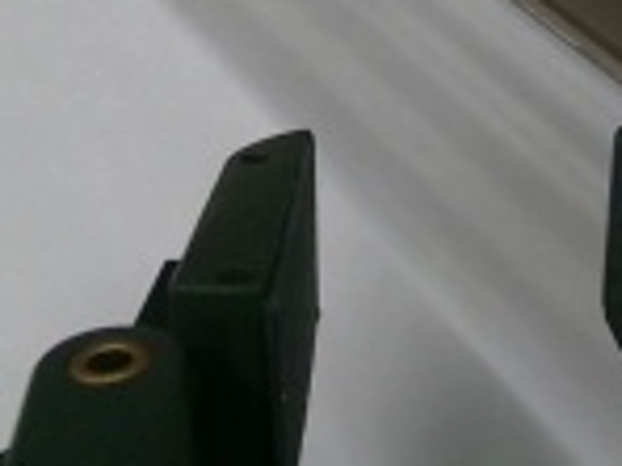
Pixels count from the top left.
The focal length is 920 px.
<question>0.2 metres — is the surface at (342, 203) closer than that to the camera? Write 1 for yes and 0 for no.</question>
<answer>1</answer>
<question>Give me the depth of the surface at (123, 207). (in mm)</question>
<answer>154 millimetres</answer>
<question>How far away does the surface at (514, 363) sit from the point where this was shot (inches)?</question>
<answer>5.2 inches</answer>
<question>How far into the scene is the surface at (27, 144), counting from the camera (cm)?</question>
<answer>16.2 centimetres</answer>
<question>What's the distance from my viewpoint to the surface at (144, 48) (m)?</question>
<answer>0.171 metres</answer>
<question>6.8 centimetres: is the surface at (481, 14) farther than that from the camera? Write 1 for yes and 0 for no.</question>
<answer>1</answer>
